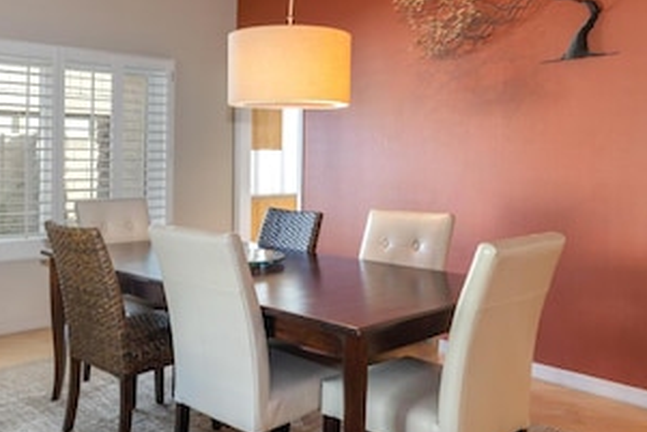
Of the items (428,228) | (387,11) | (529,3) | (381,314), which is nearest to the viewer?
(381,314)

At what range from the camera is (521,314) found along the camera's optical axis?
210 centimetres

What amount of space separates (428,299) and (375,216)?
45.9 inches

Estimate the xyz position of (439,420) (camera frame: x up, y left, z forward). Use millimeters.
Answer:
(-578, -325, 1984)

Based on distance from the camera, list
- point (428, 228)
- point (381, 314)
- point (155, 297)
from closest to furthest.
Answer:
point (381, 314), point (155, 297), point (428, 228)

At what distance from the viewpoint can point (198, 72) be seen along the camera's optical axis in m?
5.54

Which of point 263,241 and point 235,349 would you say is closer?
point 235,349

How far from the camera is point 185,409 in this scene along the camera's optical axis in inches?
94.6

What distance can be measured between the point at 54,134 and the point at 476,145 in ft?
9.16

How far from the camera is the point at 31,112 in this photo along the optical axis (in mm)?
4600

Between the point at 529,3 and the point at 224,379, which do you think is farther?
the point at 529,3

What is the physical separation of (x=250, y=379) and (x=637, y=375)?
2.27 meters

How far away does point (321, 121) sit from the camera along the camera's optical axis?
5.02 m

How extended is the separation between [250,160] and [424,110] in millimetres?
1938

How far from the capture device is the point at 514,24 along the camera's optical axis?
3911mm

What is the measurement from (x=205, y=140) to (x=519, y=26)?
2.69 metres

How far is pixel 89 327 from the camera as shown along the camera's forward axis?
2757 mm

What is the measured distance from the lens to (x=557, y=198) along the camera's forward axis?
3.78 m

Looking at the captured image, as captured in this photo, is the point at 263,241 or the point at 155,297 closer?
the point at 155,297

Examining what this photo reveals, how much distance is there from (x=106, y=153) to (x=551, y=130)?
3024 mm

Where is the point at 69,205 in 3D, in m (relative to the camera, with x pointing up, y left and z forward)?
(0.07, 1.79, 4.82)

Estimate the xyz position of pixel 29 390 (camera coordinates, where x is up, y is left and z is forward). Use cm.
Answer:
(-89, 151, 349)

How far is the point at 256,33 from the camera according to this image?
110 inches
